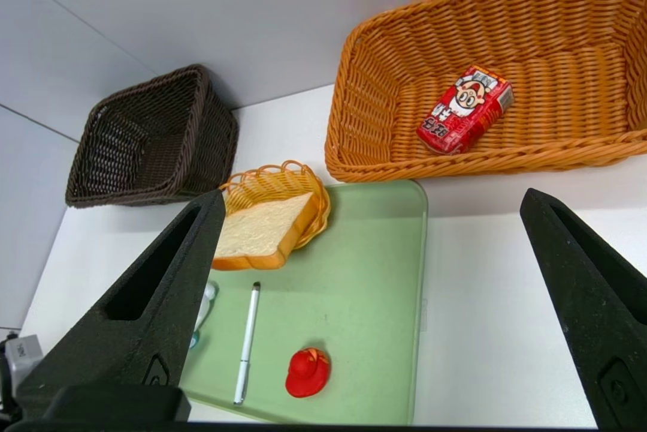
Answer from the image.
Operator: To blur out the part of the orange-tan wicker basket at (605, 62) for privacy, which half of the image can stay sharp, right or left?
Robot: left
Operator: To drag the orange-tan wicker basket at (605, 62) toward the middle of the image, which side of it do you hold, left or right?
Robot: left
